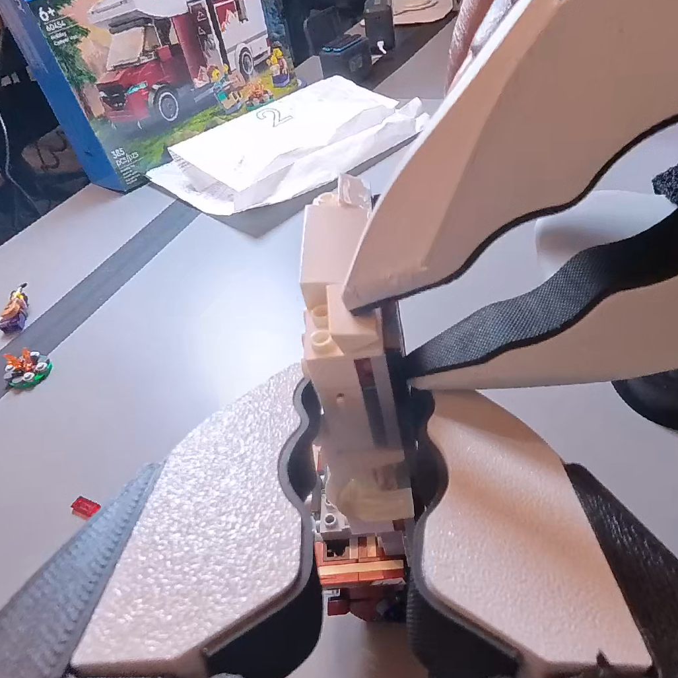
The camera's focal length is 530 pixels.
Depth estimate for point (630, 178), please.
18.3 inches.
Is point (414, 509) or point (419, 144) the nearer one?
Point (419, 144).
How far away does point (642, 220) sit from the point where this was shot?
4.9 inches.
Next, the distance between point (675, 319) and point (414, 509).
3.2 inches.
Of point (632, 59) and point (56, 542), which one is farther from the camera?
Point (56, 542).
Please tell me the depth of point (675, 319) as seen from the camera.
3.7 inches.
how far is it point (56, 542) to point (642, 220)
12.6 inches.
